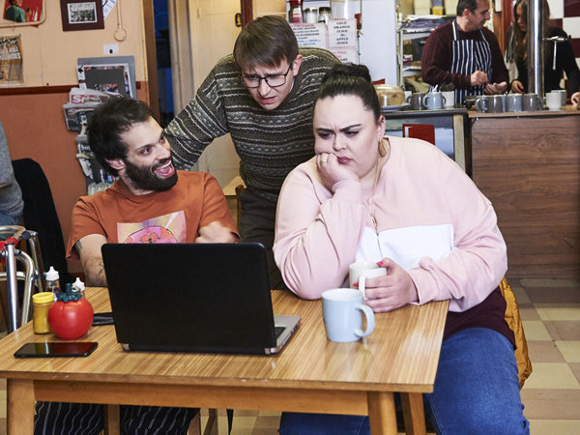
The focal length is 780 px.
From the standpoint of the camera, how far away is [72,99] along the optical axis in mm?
4672

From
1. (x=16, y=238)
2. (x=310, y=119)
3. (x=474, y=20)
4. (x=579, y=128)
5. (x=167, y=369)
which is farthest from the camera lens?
(x=474, y=20)

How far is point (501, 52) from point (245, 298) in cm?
475

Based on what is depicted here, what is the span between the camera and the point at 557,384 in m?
2.92

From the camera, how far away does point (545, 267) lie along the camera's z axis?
4422mm

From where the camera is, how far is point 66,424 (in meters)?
1.71

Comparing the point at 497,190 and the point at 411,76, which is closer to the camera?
the point at 497,190

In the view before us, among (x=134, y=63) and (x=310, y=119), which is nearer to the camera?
(x=310, y=119)

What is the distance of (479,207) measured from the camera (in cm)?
174

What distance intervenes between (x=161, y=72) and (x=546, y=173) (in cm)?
420

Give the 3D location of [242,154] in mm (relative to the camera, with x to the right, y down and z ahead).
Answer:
(-154, -203, 2496)

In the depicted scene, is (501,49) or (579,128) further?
(501,49)

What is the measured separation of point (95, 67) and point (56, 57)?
0.81 ft

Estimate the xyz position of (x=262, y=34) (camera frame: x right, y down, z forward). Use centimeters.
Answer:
(-7, -49, 207)

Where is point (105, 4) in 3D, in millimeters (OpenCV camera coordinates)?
(-1096, -1268, 4609)

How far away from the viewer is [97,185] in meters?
4.61

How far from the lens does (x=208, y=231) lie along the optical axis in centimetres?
206

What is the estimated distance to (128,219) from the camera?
6.69 ft

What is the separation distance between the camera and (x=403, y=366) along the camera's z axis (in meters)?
1.16

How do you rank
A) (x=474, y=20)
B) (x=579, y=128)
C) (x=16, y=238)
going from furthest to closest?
(x=474, y=20) → (x=579, y=128) → (x=16, y=238)

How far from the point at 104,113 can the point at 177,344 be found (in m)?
0.91

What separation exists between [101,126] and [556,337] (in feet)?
7.62

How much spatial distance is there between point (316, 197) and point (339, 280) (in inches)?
8.9
